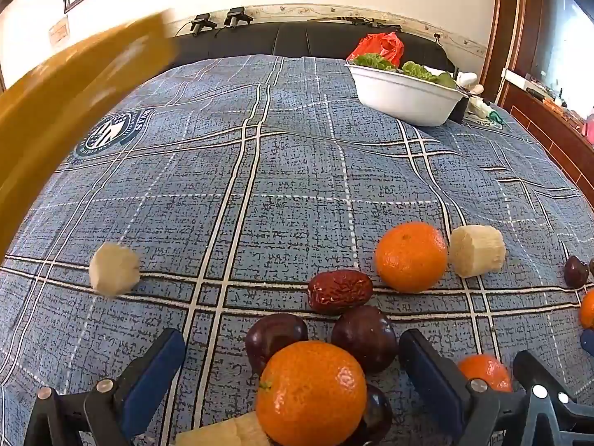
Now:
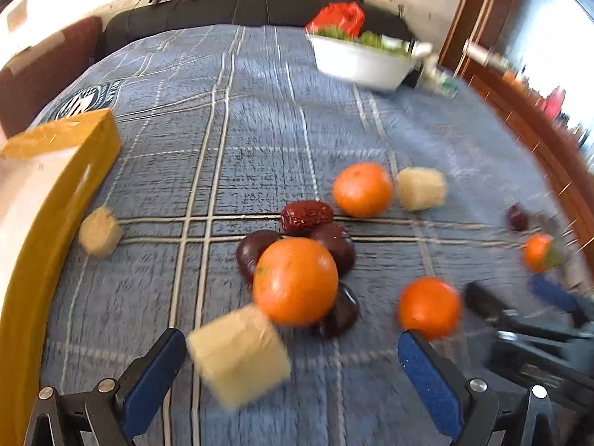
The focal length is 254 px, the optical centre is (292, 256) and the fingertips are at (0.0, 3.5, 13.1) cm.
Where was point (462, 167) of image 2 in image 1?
[518, 216]
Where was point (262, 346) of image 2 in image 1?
out of view
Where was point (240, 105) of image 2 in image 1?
[272, 143]
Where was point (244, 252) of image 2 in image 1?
[254, 339]
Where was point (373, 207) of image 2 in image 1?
[421, 280]
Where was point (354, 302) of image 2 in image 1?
[386, 406]
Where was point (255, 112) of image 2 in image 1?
[288, 152]
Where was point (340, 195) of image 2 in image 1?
[383, 262]
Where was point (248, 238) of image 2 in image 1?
[261, 323]
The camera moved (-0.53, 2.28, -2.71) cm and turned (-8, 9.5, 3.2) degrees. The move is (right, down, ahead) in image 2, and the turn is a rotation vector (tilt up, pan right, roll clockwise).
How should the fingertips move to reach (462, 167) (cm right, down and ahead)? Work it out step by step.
Match in image 1: (518, 216)
Lens distortion: too large to triangulate
Depth by eye ≈ 21.0 cm
Right of the camera ≈ 17.9 cm
Down from the camera ≈ -9.3 cm
Offset = (right, down, depth) − fingertips = (17.9, -9.3, 21.0) − (0.0, 3.5, 13.1) = (17.9, -12.8, 7.9) cm
Between the fingers? no
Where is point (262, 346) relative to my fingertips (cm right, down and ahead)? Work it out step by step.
Match in image 1: out of view, so can't triangulate
Depth by eye ≈ 8.7 cm
Right of the camera = (x − centre x) × depth / focal length = (262 − 292) × 8.7 / 254 = -1.0 cm
Down from the camera = (y − centre y) × depth / focal length = (346 − 256) × 8.7 / 254 = 3.1 cm
Offset = (right, down, depth) − fingertips = (-1.0, 3.1, 8.7) − (0.0, 3.5, 13.1) = (-1.0, -0.4, -4.4) cm
Between the fingers? maybe
